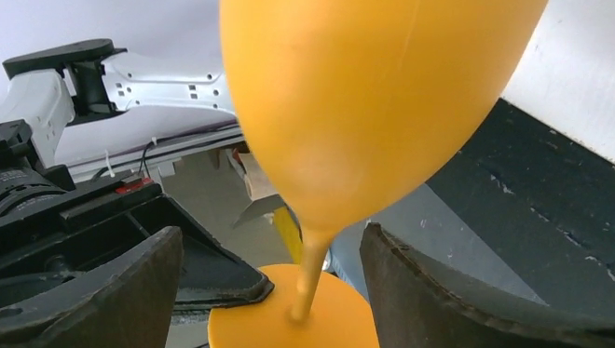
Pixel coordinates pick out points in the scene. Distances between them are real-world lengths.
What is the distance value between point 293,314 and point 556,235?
22.9cm

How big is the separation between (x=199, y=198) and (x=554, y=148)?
309.0 cm

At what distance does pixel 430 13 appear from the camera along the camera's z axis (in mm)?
79

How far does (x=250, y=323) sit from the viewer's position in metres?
0.167

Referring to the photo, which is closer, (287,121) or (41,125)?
(287,121)

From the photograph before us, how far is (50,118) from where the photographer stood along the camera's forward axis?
1.253 feet

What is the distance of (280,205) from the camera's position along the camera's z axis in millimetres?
2505

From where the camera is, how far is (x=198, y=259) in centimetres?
19.0

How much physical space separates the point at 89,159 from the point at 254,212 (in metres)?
1.720

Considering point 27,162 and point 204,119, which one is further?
point 204,119

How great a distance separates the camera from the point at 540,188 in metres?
0.306

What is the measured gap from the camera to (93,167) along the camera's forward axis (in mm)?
733

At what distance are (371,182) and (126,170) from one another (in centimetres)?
72.8

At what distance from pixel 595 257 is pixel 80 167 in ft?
2.516

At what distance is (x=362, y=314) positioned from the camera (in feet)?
0.574

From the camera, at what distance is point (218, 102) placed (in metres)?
0.470

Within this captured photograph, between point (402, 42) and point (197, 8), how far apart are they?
0.672m

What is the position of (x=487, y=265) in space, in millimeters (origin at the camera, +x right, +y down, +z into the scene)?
(165, 85, 382)

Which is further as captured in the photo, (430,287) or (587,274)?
(587,274)

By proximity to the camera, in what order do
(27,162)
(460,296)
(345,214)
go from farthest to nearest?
(27,162) > (345,214) > (460,296)

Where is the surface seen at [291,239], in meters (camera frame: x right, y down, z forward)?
(-0.121, 0.462, 2.821)

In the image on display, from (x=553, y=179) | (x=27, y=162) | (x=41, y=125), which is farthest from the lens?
(x=41, y=125)

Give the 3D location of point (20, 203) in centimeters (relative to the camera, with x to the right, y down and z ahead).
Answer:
(-16.1, 1.6, 21.1)
